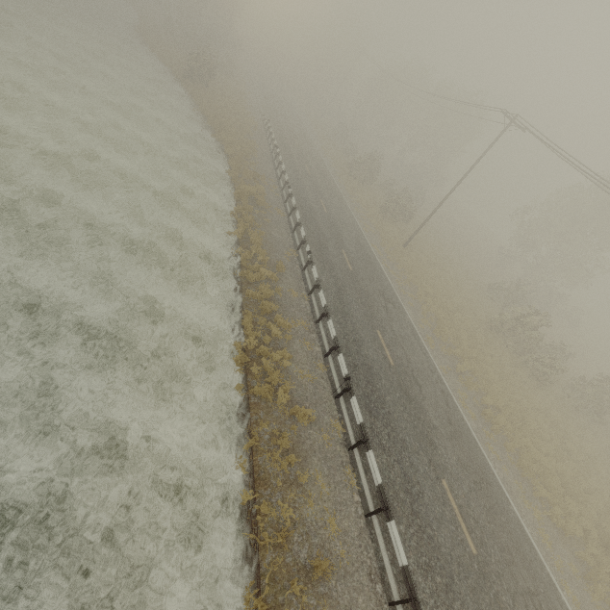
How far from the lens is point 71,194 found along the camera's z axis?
14.4 meters

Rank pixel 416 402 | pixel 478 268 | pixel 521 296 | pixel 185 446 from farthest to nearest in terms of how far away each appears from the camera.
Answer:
pixel 478 268 > pixel 521 296 > pixel 416 402 > pixel 185 446

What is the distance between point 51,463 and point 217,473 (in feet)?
13.5

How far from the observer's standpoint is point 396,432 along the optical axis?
12.3 metres

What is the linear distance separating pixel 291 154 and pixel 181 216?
19.3 metres

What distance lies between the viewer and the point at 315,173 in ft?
103

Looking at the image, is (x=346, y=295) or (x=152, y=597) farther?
(x=346, y=295)

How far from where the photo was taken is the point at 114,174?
669 inches

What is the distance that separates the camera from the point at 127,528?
24.3 ft

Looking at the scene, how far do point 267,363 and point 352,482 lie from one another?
490cm

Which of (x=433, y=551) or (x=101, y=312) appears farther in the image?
(x=101, y=312)

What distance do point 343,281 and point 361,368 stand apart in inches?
251

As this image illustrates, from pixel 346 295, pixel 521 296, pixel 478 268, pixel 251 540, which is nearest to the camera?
pixel 251 540

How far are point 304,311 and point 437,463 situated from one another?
28.1ft

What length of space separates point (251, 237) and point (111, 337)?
915cm

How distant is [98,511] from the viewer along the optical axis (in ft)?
24.3

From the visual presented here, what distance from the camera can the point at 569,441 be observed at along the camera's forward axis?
1762cm

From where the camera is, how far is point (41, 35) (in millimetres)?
25420

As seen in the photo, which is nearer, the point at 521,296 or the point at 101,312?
the point at 101,312
